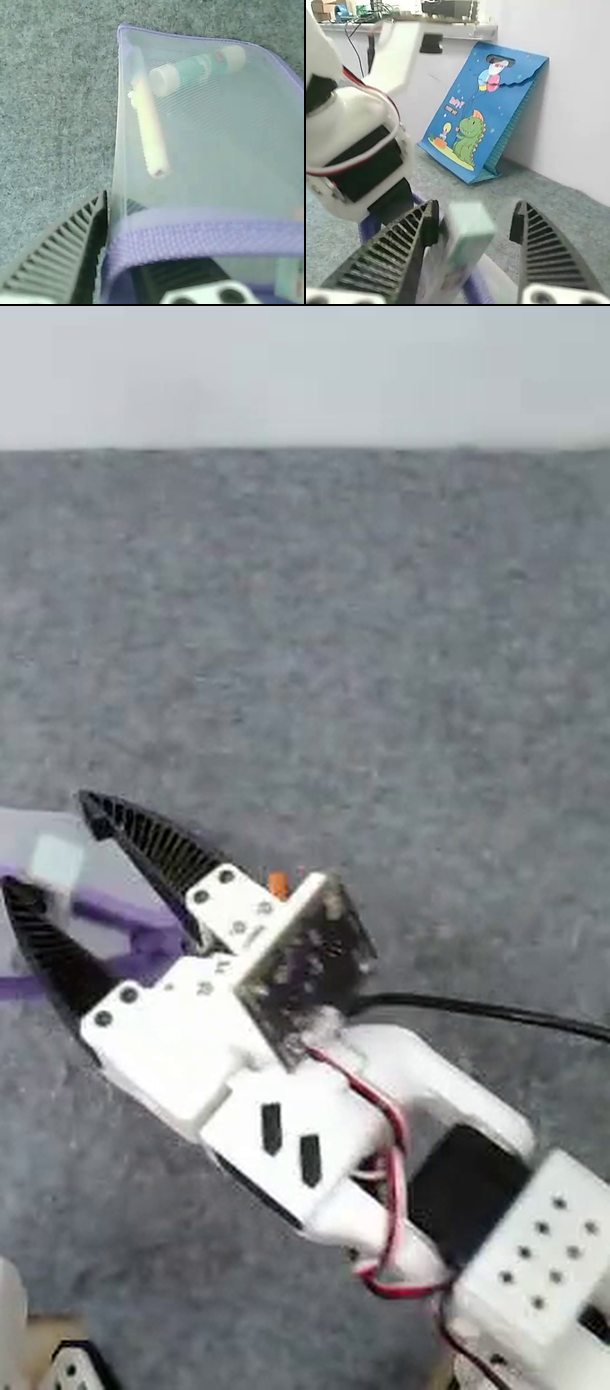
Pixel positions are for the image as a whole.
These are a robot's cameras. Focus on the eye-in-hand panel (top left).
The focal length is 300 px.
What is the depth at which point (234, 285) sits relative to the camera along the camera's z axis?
0.252 feet

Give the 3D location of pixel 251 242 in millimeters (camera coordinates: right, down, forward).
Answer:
(27, 25, 86)

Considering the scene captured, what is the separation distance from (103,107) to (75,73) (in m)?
0.038

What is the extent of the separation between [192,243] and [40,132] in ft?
0.683

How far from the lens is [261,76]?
0.803 feet

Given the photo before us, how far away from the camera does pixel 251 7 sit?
0.869 feet

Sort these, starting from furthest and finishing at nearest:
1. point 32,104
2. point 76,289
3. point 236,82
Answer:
point 32,104, point 236,82, point 76,289

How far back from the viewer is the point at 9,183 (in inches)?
10.24

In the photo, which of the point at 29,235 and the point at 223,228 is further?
the point at 29,235

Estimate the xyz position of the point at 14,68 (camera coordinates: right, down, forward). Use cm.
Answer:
(-12.0, -7.2, 25.8)

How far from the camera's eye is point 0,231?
261mm

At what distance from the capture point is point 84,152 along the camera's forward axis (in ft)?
0.859

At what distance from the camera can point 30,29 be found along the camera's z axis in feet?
0.846

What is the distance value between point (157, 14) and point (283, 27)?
0.352ft

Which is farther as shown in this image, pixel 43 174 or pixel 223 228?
pixel 43 174

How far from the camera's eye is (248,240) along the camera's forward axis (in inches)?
3.41

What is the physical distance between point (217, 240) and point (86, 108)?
20.0 centimetres
